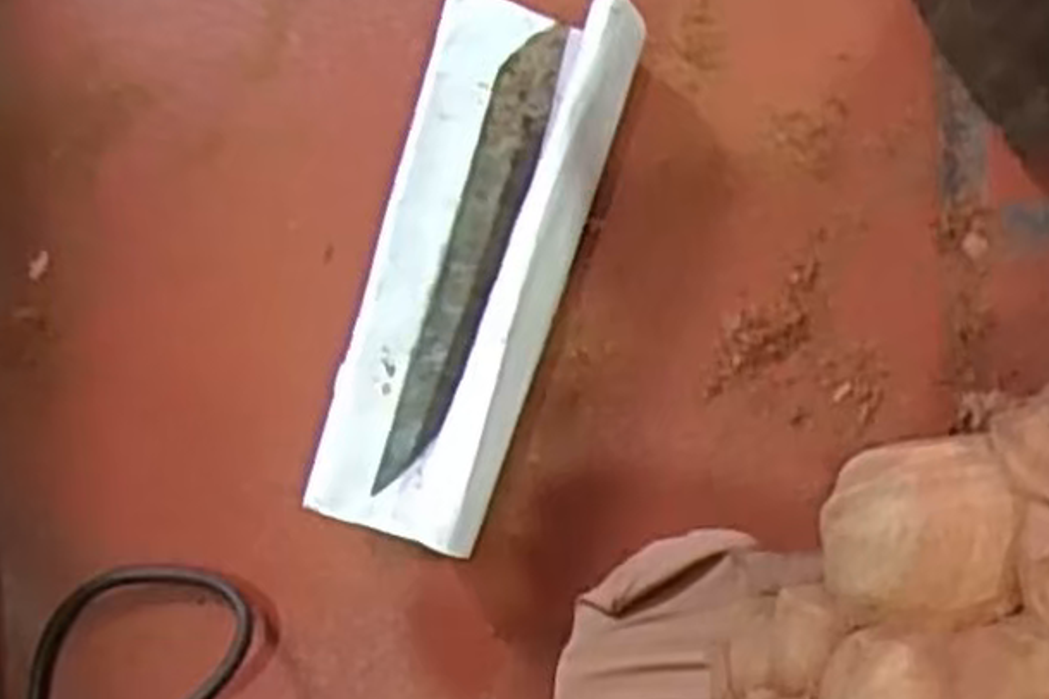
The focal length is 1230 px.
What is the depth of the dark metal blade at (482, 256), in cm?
48.2
